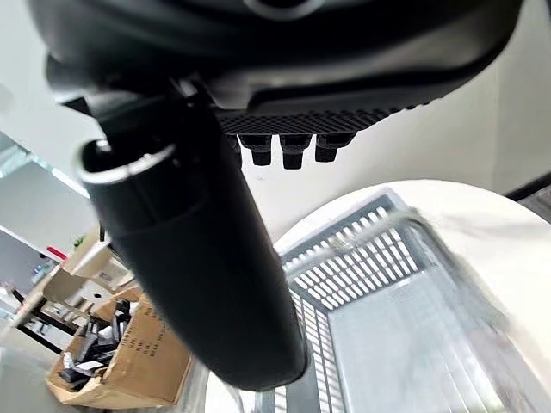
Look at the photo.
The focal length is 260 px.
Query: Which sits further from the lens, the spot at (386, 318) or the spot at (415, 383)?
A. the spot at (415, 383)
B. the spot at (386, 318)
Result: B
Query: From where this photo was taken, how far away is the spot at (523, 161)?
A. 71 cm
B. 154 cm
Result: A
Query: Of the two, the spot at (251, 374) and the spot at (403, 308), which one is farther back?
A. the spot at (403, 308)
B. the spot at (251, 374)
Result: A
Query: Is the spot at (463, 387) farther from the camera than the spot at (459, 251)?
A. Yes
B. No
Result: B
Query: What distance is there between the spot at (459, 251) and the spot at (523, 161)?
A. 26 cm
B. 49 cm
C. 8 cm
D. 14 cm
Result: B
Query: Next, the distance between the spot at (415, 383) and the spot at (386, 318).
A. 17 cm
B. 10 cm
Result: B
